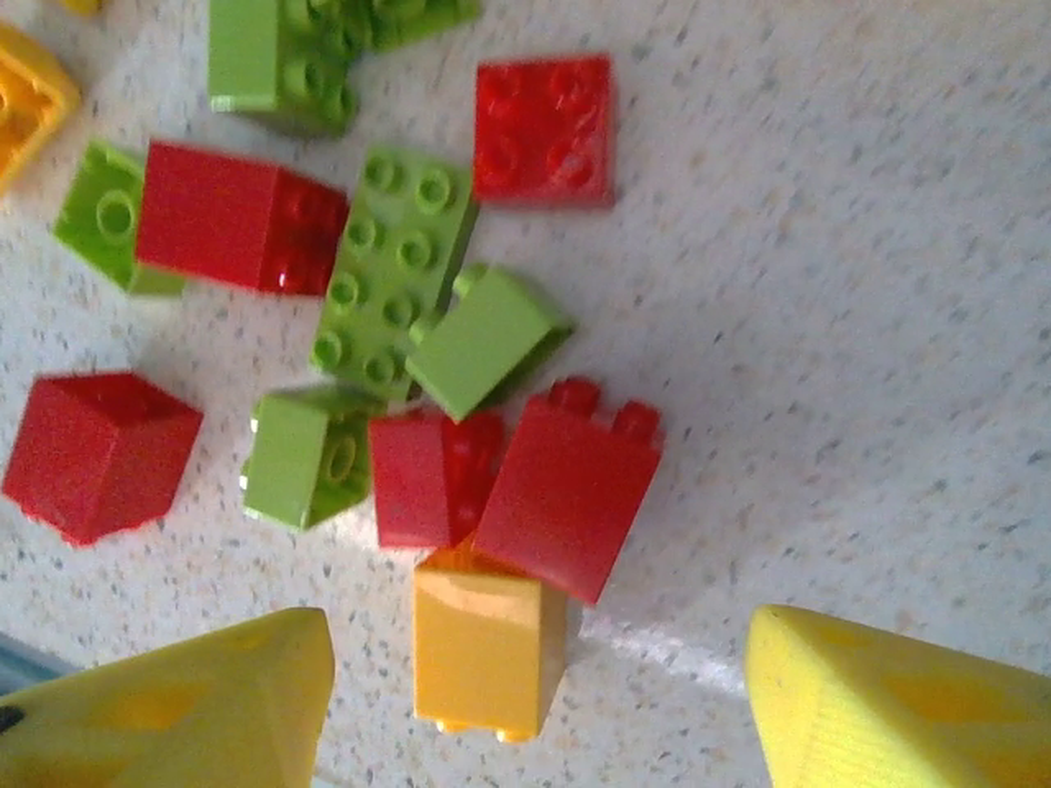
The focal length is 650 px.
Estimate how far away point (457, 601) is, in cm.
15.1
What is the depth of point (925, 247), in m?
0.15
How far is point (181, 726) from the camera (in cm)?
5.9
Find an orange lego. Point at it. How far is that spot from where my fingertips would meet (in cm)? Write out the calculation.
Where the fingertips would meet: pixel (537, 639), depth ≈ 9.3 cm
Orange lego: pixel (490, 641), depth ≈ 15.0 cm
Ahead = object depth - fingertip depth = 15.0 - 9.3 = 5.7 cm
Right of the fingertips ≈ -1.0 cm
Down from the fingertips ≈ 2.2 cm
Total distance = √(ahead² + right² + down²) = √(5.7² + (-1.0)² + 2.2²) = 6.2 cm
